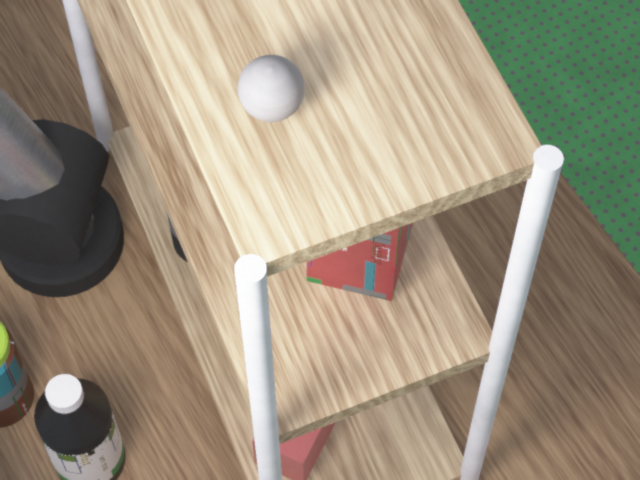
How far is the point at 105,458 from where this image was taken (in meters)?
1.34

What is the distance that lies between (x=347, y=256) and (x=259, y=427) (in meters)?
0.14

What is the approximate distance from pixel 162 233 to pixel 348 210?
0.64 metres

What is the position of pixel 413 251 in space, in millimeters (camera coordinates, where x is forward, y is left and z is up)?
(1176, -73, -9)

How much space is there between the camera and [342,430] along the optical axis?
1398 millimetres

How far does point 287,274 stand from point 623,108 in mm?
1354

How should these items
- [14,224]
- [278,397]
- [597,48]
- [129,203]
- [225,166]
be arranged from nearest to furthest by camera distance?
1. [225,166]
2. [278,397]
3. [14,224]
4. [129,203]
5. [597,48]

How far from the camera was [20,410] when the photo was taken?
140.3 cm

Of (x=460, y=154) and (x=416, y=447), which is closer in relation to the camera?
(x=460, y=154)

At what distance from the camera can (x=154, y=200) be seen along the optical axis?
1.51 m

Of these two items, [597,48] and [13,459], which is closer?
[13,459]

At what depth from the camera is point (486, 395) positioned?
3.933ft

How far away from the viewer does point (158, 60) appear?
930mm

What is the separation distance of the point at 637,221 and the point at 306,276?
1241 millimetres

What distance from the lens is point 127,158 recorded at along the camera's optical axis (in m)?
1.54

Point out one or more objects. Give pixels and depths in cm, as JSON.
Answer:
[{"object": "bottle", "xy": [79, 430], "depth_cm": 128.1}]

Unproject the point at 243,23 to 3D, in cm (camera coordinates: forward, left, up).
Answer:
(94.3, 4.8, 13.5)

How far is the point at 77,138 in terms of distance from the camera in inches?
55.35
